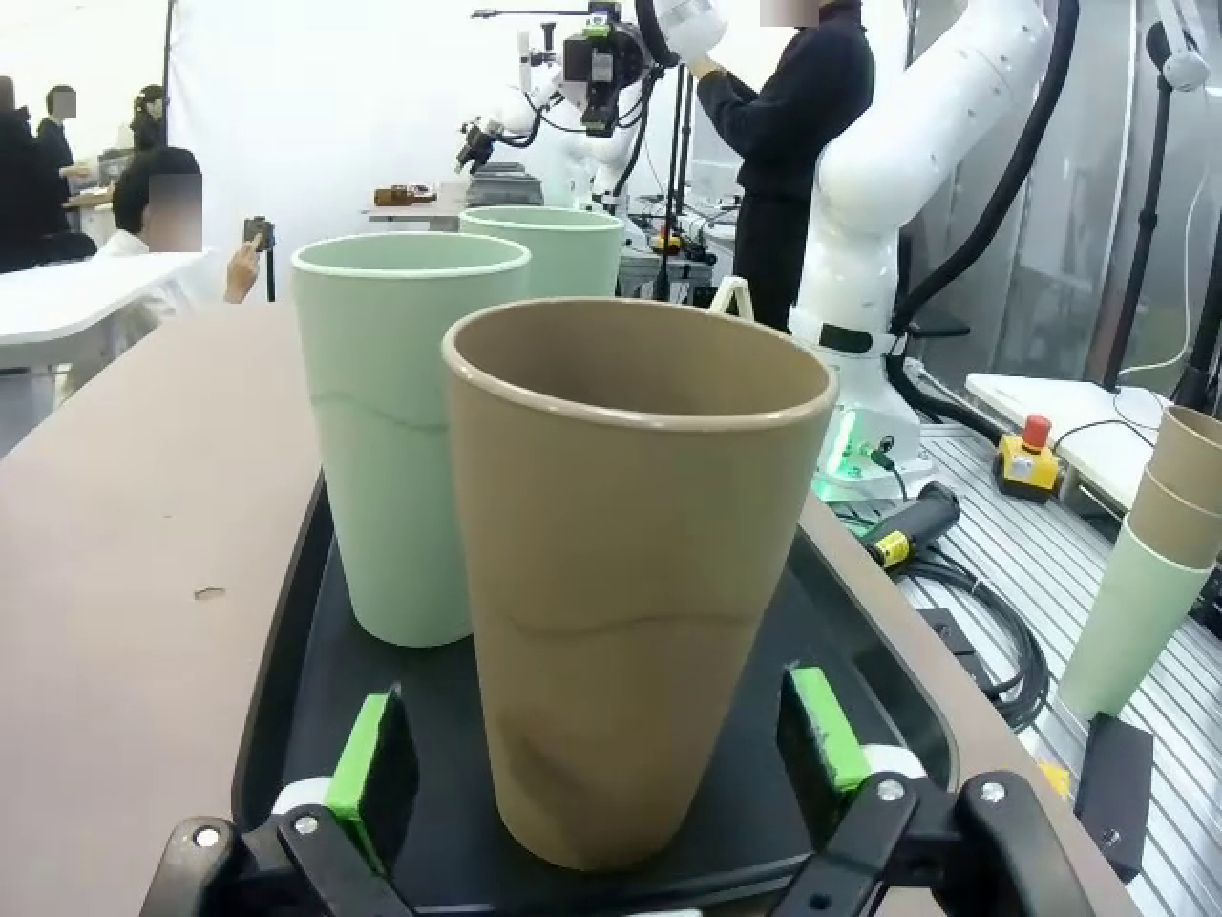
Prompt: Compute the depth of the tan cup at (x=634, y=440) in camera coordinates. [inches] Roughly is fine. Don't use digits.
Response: four inches

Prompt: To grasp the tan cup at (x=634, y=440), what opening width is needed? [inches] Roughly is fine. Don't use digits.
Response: three inches

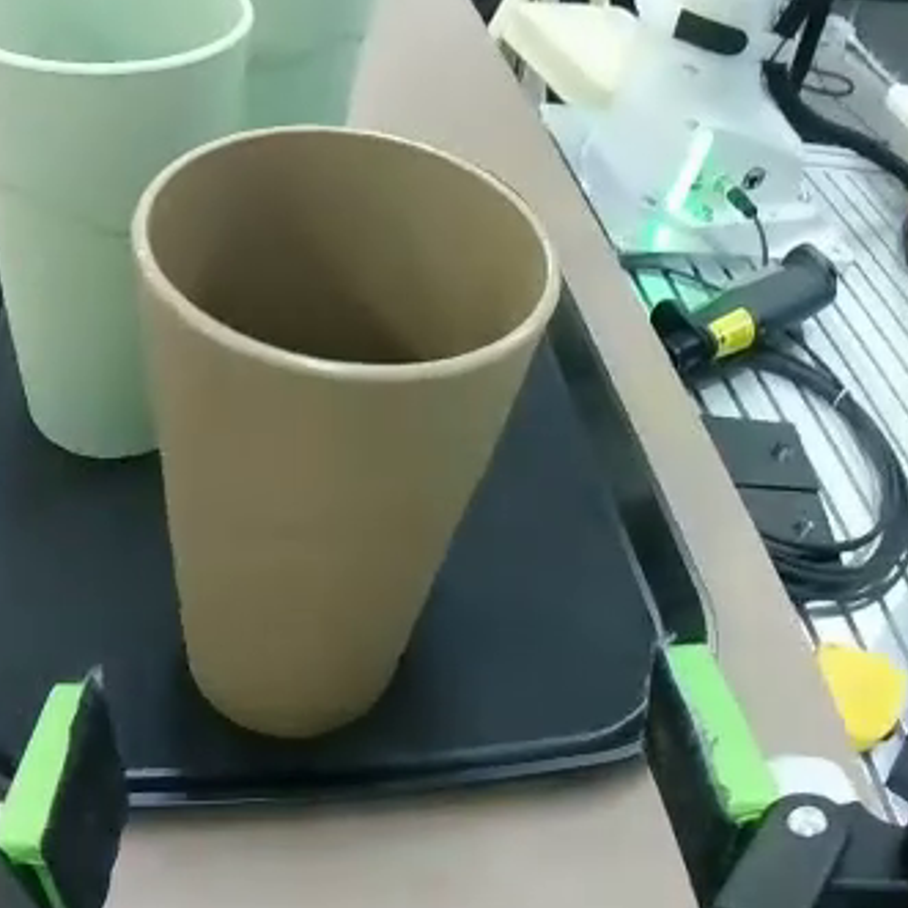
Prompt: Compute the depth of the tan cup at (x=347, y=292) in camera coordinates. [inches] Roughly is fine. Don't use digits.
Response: ten inches

